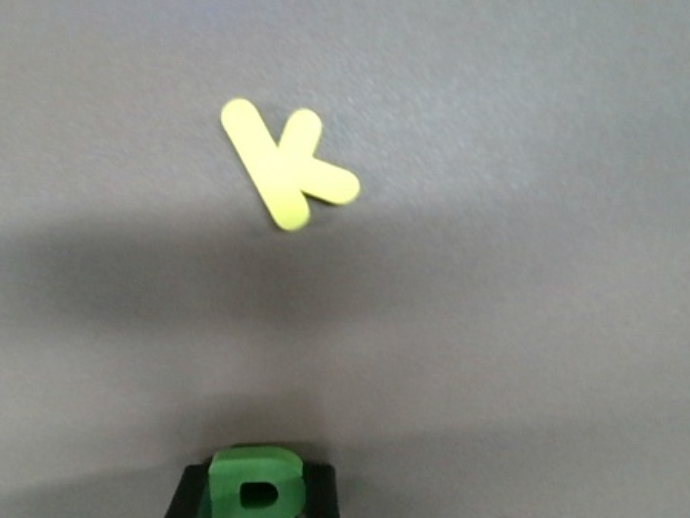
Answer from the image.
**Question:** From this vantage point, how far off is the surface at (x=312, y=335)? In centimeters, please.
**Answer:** 15.2 centimeters

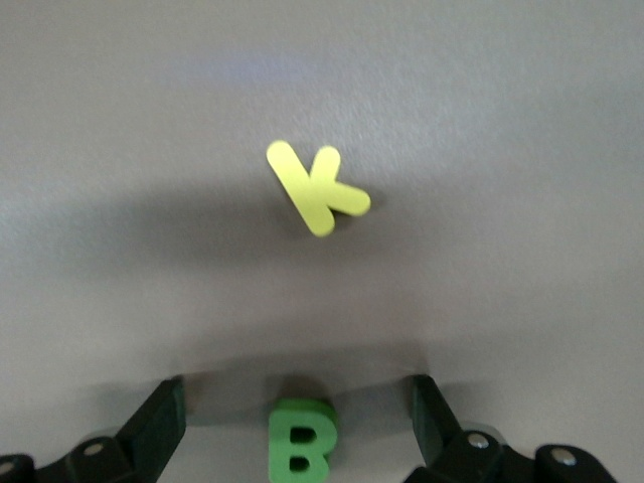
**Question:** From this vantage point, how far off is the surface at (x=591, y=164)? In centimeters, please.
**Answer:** 13.0 centimeters

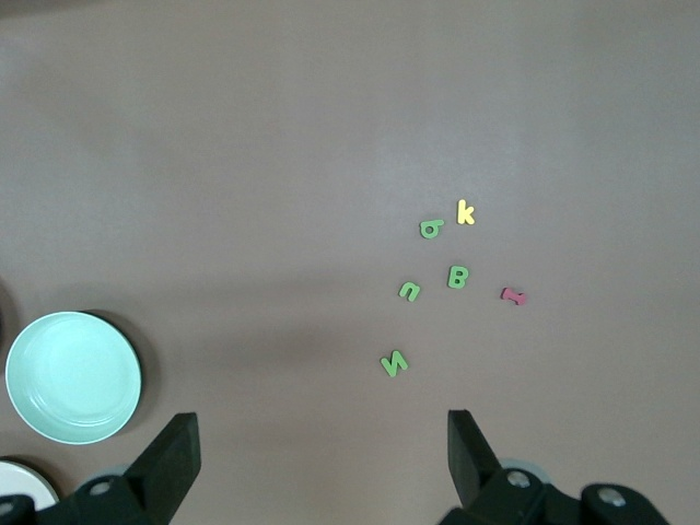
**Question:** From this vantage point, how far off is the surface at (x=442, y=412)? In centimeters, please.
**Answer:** 62.4 centimeters

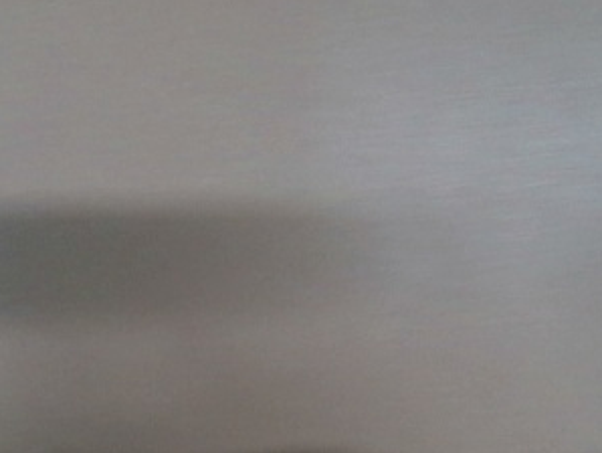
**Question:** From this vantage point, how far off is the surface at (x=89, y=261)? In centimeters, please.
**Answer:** 20.9 centimeters

